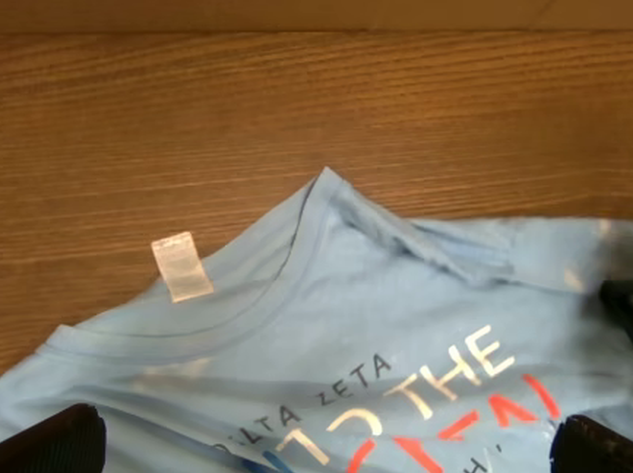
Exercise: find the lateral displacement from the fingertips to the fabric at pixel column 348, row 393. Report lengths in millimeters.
right 12 mm

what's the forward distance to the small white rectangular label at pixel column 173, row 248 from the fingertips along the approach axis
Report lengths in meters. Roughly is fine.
0.22 m

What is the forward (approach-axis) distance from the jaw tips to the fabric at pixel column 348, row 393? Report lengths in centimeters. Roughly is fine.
18 cm

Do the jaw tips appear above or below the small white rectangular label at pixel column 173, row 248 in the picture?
below

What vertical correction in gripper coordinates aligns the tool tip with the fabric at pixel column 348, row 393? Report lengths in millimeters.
down 146 mm

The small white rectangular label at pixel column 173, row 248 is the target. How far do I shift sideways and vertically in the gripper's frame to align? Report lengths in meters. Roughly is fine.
left 0.11 m / down 0.06 m

